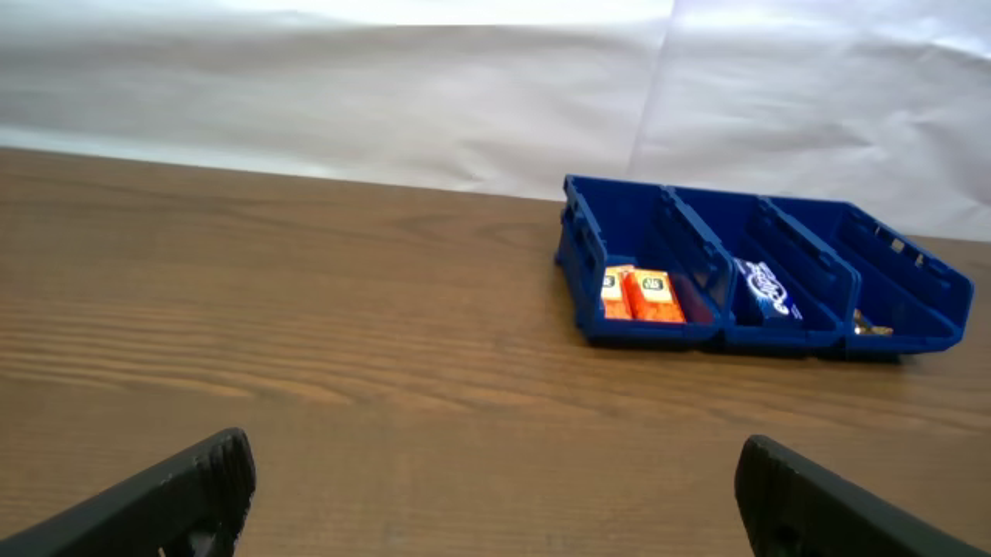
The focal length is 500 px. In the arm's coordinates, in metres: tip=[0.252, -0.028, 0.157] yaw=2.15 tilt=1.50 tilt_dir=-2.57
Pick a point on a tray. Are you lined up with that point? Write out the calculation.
Tray: at (586, 262)
Going straight down, the gripper lands: below the image
Offset right in the image ≈ 0.076 m
Offset up in the image ≈ 0.293 m
Image right, in the arm's axes = (cos(yaw), sin(yaw)) = (cos(2.15), sin(2.15)) = (-0.547, 0.837)
Image up, in the arm's axes = (-sin(yaw), cos(yaw)) = (-0.837, -0.547)
Move = offset right × image right + offset up × image up = 0.076 × (-0.547, 0.837) + 0.293 × (-0.837, -0.547) = (-0.287, -0.097) m
Goal = tip + move = (0.252, -0.028) + (-0.287, -0.097) = (-0.035, -0.125) m
Length of the move = √((-0.287)² + (-0.097)²) = 0.303 m
Lined up (within 0.02 m)? 0.303 ≥ 0.02, so no
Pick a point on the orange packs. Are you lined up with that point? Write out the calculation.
Orange packs: at (644, 294)
Going straight down, the gripper lands: below the image
Offset right in the image ≈ 0.127 m
Offset up in the image ≈ 0.282 m
Image right, in the arm's axes = (cos(yaw), sin(yaw)) = (cos(2.15), sin(2.15)) = (-0.547, 0.837)
Image up, in the arm's axes = (-sin(yaw), cos(yaw)) = (-0.837, -0.547)
Move = offset right × image right + offset up × image up = 0.127 × (-0.547, 0.837) + 0.282 × (-0.837, -0.547) = (-0.306, -0.048) m
Goal = tip + move = (0.252, -0.028) + (-0.306, -0.048) = (-0.054, -0.076) m
Length of the move = √((-0.306)² + (-0.048)²) = 0.310 m
Lined up (within 0.02 m)? 0.310 ≥ 0.02, so no
